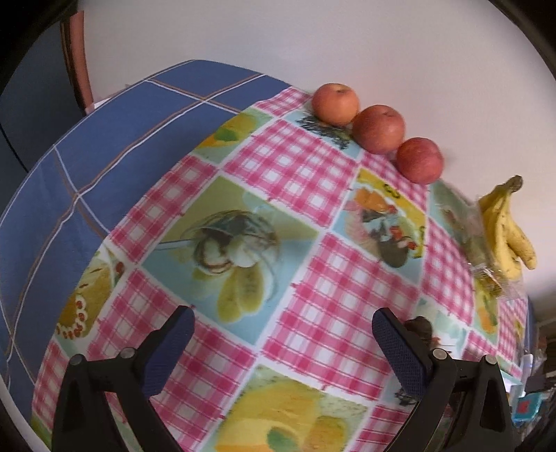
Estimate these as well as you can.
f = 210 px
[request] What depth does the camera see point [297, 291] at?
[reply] 17.2 centimeters from the camera.
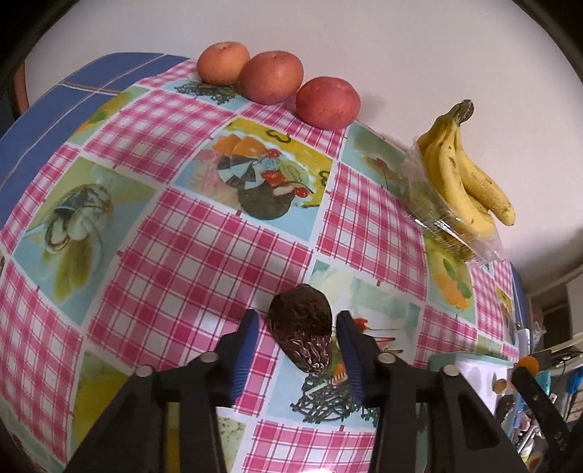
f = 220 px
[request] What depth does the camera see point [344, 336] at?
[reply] 9.9 centimeters from the camera.
